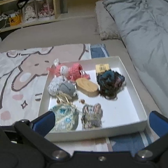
The pink knitted toy at x=71, y=70 and the blue floral pouch at x=65, y=118: which is further from the camera?
The pink knitted toy.
So how far away from us is the grey-white yarn ball at x=54, y=87 in this picture, in centimeters?
45.6cm.
Give me the range from the camera to the white shallow tray at x=131, y=85. Give it in centimeters.
41.3cm.
